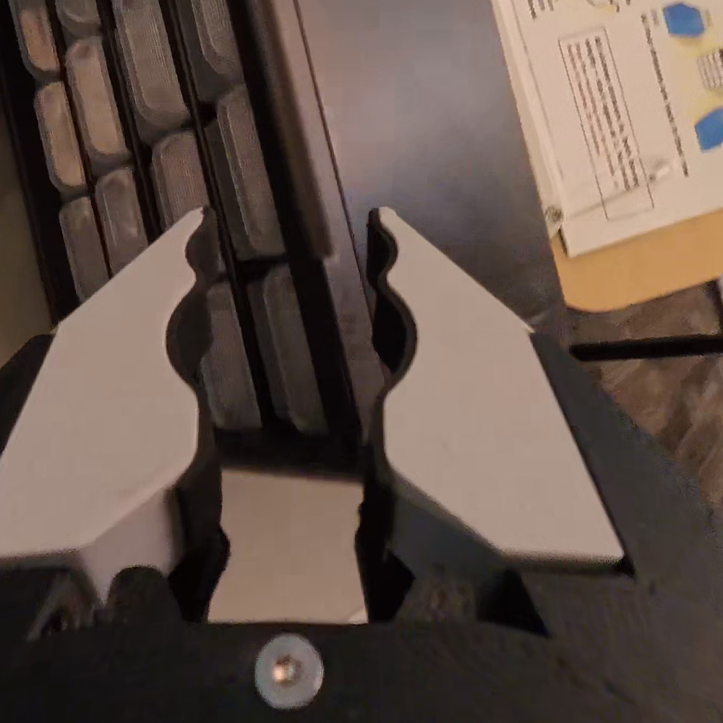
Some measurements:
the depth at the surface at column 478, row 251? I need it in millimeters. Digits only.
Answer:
228
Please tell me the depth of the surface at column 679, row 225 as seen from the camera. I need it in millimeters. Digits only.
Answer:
414
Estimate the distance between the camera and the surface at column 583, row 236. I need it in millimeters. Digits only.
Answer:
406
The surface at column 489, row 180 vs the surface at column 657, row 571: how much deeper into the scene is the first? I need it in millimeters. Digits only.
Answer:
172
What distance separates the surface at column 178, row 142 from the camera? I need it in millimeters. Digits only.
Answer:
201
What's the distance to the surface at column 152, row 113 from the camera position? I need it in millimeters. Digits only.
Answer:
203
